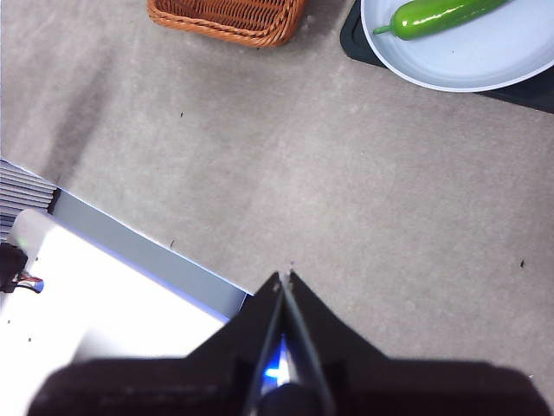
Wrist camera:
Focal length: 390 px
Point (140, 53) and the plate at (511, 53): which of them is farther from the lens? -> point (140, 53)
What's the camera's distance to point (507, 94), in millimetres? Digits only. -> 340
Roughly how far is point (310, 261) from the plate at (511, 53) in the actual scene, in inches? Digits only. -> 10.2
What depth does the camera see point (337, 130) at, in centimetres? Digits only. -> 39.9
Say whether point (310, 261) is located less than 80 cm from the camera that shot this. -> yes
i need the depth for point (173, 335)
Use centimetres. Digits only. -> 43.8
